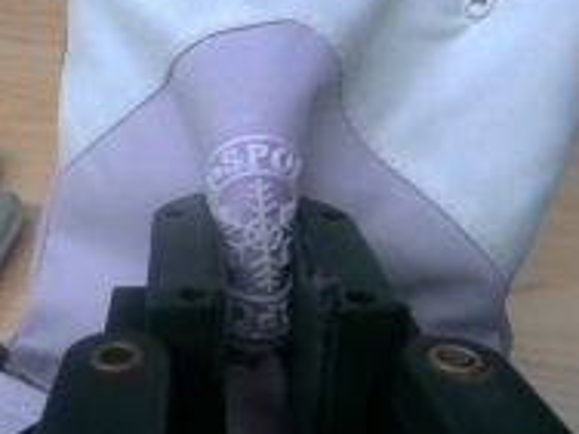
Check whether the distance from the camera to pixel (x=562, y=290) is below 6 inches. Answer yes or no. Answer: No
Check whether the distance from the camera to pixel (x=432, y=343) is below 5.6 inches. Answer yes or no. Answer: Yes
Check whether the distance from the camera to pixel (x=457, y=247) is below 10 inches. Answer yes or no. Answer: Yes
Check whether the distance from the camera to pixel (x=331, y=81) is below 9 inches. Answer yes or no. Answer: Yes
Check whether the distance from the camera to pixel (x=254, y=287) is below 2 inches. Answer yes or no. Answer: No
